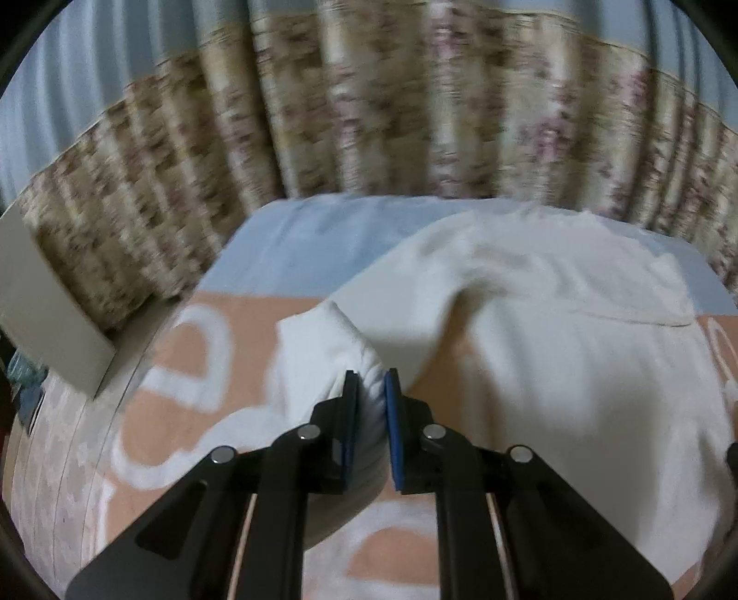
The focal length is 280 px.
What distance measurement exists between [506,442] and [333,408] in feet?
0.531

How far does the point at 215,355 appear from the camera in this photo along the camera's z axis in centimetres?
25.4

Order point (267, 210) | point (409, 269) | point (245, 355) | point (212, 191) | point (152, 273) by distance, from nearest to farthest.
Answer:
point (245, 355)
point (409, 269)
point (267, 210)
point (212, 191)
point (152, 273)

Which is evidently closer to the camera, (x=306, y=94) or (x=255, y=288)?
(x=255, y=288)

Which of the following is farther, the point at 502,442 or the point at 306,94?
the point at 306,94

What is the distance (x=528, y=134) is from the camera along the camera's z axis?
1.556 ft

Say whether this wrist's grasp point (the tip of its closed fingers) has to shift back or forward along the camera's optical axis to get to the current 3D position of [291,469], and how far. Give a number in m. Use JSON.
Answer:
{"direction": "back", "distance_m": 0.073}

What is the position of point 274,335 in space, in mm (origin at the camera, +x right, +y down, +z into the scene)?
(-94, 32, 269)

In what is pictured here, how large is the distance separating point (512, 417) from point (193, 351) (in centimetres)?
30.9

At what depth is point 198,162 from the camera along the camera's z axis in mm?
576

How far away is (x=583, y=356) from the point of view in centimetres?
21.4

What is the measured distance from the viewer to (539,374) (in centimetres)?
21.0

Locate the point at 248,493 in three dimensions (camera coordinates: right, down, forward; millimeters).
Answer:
(-32, 51, 59)

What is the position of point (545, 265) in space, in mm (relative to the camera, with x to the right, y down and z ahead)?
(218, -46, 301)

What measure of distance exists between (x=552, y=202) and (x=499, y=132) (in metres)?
0.208

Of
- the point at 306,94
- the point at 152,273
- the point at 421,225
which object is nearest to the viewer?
the point at 421,225

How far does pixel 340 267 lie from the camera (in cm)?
33.3

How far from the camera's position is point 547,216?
15.06 inches

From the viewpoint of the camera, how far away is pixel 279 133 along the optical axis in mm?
525

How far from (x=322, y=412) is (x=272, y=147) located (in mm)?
661

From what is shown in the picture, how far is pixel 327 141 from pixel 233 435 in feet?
2.133

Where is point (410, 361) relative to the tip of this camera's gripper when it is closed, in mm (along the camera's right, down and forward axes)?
(34, 14, 102)

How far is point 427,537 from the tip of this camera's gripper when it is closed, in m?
0.128

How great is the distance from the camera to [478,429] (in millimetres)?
190

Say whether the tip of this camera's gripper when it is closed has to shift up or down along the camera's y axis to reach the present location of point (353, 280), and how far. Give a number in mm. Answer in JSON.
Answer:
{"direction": "up", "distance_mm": 60}

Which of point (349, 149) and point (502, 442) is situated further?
point (349, 149)

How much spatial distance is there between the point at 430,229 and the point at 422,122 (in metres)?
0.384
